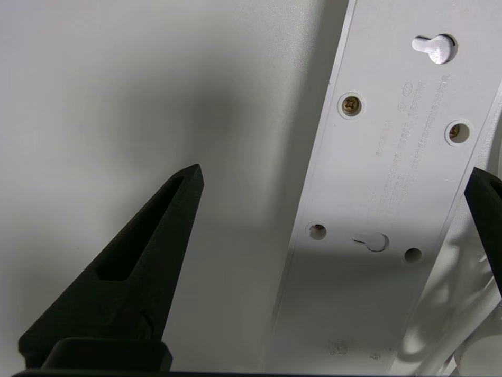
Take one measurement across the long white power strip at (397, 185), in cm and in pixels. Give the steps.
Physical size: about 4.4 cm
Edge pixels: (309, 164), (457, 200)
Apparent size = sqrt((457 - 309)^2 + (200 - 164)^2) = 152 px
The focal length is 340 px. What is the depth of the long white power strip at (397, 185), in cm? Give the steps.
Depth = focal length * physical size / apparent size = 340 * 4.4 / 152 = 9.8 cm
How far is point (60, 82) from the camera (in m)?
0.149
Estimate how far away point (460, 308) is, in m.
0.156
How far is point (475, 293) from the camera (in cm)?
15.3
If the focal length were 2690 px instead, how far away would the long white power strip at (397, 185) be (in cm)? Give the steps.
Depth = focal length * physical size / apparent size = 2690 * 4.4 / 152 = 77.9 cm
